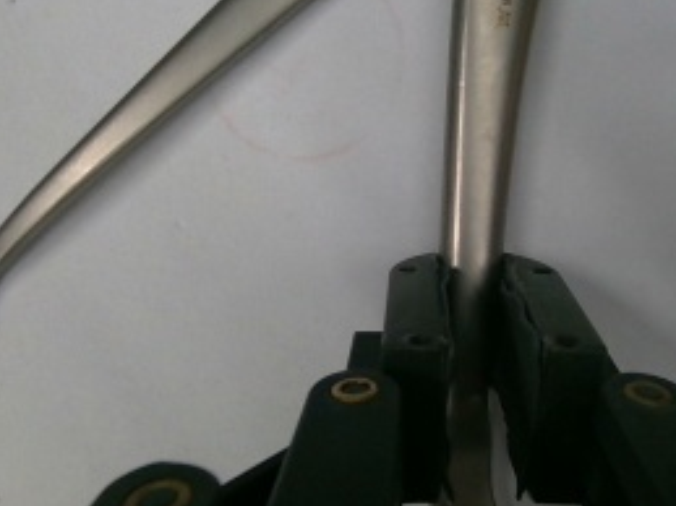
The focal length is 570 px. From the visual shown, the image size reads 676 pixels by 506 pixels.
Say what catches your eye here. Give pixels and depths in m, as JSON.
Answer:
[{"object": "metal knife", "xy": [484, 142], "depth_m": 0.087}]

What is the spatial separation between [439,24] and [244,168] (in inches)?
1.84

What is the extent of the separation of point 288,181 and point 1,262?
0.202 ft

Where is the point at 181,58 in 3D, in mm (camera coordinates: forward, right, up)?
(115, -30, 38)

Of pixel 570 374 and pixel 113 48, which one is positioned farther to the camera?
pixel 113 48

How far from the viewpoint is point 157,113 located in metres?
0.117

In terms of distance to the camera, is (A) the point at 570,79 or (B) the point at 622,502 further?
(A) the point at 570,79

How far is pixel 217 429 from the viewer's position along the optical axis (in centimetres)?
11.8

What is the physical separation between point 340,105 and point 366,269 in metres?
0.032

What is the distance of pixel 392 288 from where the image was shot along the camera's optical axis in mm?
83

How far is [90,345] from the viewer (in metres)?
0.122

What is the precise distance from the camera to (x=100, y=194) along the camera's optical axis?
0.121 meters

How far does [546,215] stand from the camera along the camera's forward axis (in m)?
0.104

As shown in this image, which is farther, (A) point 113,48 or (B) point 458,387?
(A) point 113,48

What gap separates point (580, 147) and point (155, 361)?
0.308 feet

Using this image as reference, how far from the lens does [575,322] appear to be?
0.071 m

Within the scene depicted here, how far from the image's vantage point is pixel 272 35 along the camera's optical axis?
112mm

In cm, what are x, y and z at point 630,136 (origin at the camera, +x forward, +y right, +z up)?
(10.0, 5.5, 2.2)
